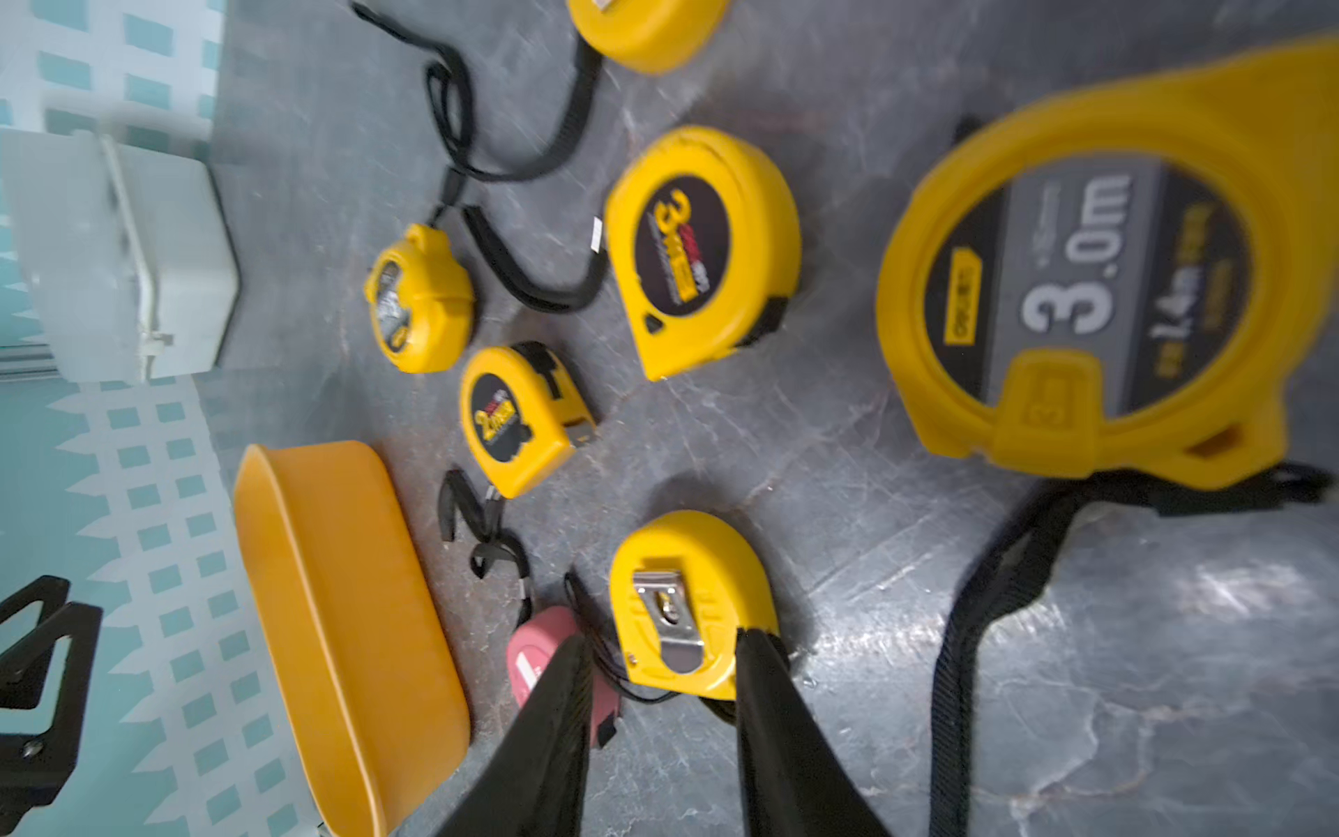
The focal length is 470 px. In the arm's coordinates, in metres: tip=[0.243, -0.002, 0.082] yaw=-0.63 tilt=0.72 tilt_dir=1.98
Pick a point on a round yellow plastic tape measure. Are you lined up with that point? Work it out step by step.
Round yellow plastic tape measure: at (527, 420)
Spot straight below the gripper: (792, 552)
Error right in the picture ~ -0.096 m
Error up in the picture ~ 0.034 m
Picture right, in the arm's axes = (cos(yaw), sin(yaw)) = (cos(-0.63), sin(-0.63)) = (0.808, -0.589)
Picture up, in the arm's axes = (-sin(yaw), cos(yaw)) = (0.589, 0.808)
Move = error right * picture right + error up * picture up = -0.096 * (0.808, -0.589) + 0.034 * (0.589, 0.808) = (-0.058, 0.084) m
New position = tip + move = (0.243, -0.002) + (-0.058, 0.084) = (0.185, 0.082) m
Length of the move = sqrt((-0.058)**2 + 0.084**2) = 0.102 m
Lined up (within 0.02 m)? 0.102 >= 0.02, so no
